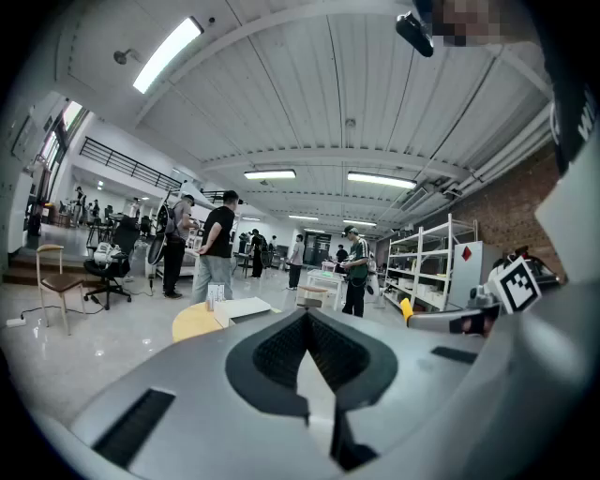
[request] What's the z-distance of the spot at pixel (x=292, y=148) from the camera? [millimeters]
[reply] Depth: 2366 millimeters.
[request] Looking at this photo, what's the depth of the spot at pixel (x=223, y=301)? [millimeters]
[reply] About 657 millimeters from the camera.
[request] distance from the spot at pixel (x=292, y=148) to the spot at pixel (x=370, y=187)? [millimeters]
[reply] 2081 millimeters or so.
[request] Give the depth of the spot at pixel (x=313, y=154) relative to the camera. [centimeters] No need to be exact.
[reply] Its depth is about 223 centimeters.
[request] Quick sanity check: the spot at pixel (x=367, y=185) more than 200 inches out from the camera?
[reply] Nope.
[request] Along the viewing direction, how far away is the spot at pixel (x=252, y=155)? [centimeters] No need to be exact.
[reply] Depth: 258 centimeters.
